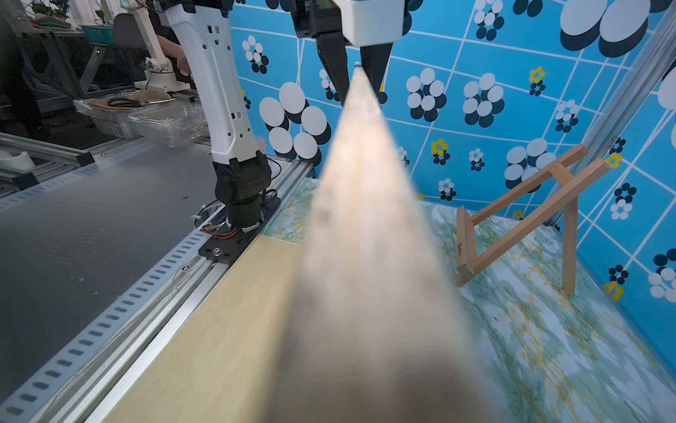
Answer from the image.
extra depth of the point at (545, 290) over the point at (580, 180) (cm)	12.6
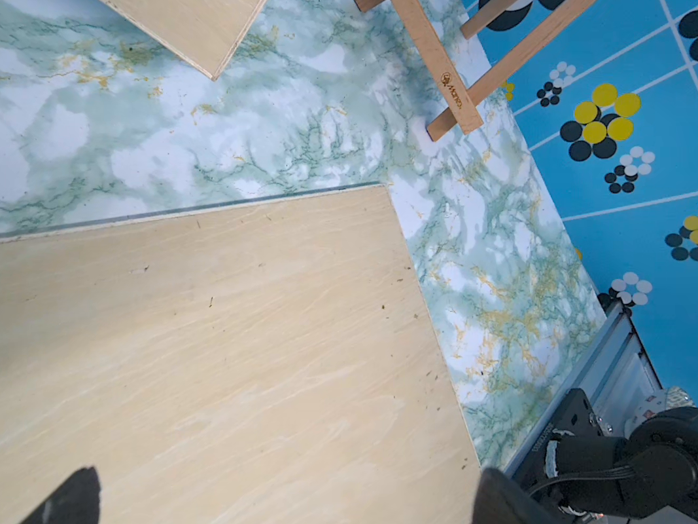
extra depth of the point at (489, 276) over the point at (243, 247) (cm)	21.1
